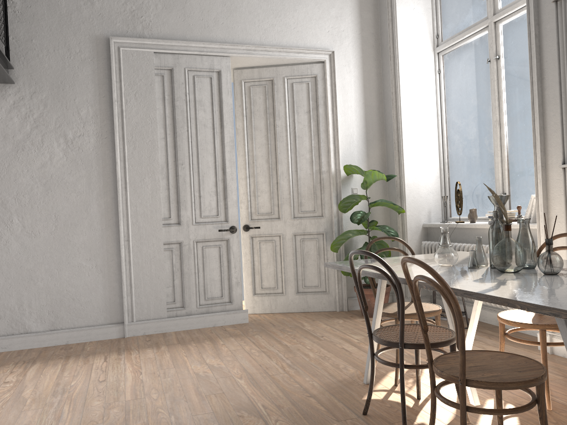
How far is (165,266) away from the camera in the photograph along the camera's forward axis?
4.98 m

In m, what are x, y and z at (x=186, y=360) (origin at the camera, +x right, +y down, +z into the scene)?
(-0.77, 1.14, 3.89)

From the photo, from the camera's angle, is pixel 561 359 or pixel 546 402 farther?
pixel 561 359

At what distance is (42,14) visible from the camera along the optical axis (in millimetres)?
4616

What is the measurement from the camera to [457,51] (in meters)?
5.23

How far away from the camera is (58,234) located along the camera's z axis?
15.2ft

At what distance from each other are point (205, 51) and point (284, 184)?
1.64 m

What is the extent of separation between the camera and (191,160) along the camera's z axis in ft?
16.6

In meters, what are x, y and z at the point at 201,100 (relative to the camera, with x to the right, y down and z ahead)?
(-0.86, -1.21, 5.11)

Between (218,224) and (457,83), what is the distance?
9.67ft

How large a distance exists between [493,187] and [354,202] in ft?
4.61

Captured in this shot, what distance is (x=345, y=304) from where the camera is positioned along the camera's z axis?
18.1ft

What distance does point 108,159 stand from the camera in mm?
4783

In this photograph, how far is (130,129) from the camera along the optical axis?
15.9ft

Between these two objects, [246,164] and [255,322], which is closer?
[255,322]

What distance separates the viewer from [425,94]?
216 inches

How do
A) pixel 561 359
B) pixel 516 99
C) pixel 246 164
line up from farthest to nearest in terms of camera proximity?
pixel 246 164 → pixel 516 99 → pixel 561 359

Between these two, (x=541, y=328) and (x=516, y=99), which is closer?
(x=541, y=328)

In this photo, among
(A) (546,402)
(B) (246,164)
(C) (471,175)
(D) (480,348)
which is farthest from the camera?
(B) (246,164)

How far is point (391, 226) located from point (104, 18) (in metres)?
3.74

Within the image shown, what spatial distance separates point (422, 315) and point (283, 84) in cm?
396

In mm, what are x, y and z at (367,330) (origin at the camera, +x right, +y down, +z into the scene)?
(457, 614, 2660)

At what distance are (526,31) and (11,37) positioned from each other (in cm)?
466
